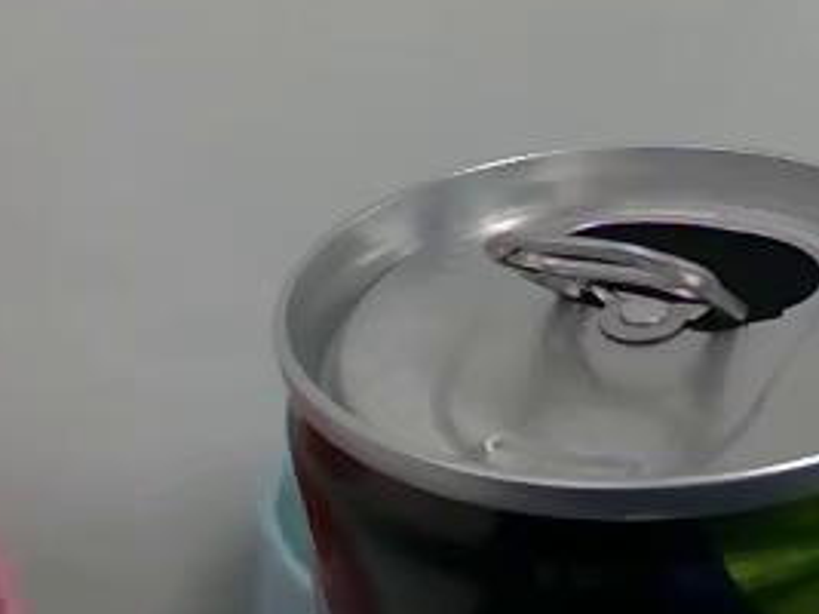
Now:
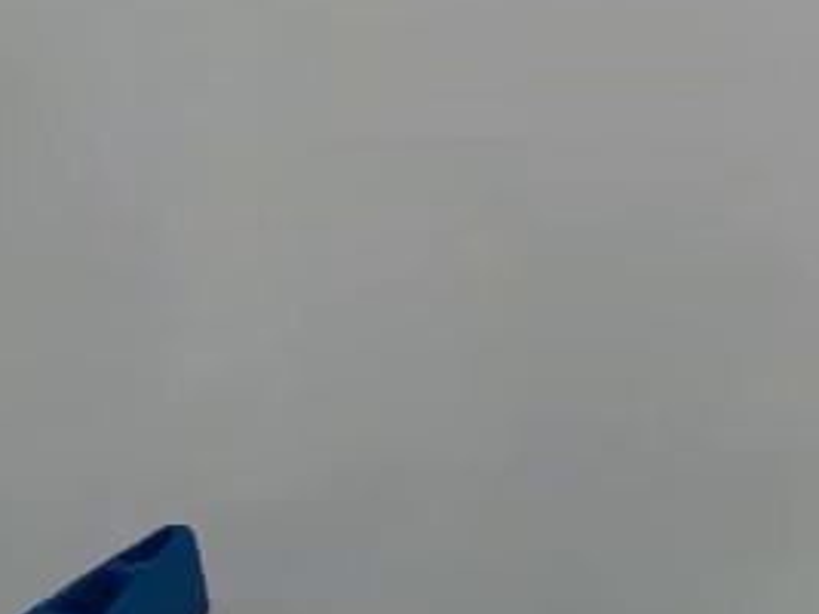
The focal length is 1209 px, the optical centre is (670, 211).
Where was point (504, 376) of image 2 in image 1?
[523, 14]
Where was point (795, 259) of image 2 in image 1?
out of view
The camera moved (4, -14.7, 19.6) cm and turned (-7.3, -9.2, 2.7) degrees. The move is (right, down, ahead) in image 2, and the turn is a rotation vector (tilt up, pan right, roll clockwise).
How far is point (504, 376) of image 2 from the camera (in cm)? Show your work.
In image 1: (523, 14)
Lens distortion: small
Corrected for the turn = (523, 14) rotated by (7.3, 9.2, -2.7) degrees = (704, -144)
Shift in y = -144 - 376 = -520 px
Pixels from centre = -144 - 211 = -355 px
Depth = (focal length × move down - pixels from centre × move ahead) / shift = (1209 × (-14.7) - (-355) × 19.6) / (-520) = (-17772.3 - (-6958)) / (-520) = -10814.3 / (-520) = 20.8 cm
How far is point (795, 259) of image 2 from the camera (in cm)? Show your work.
In image 1: out of view, so can't triangulate
Depth ≈ 22.7 cm
